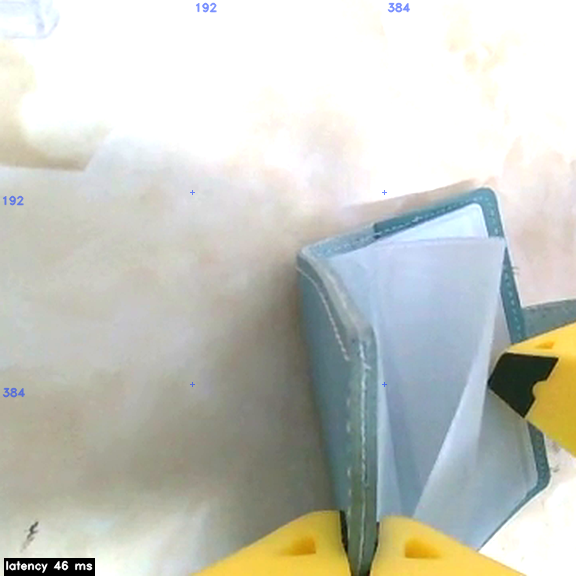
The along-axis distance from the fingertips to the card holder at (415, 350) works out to 77 millimeters.
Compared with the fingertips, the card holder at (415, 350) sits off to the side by 14 millimeters right.
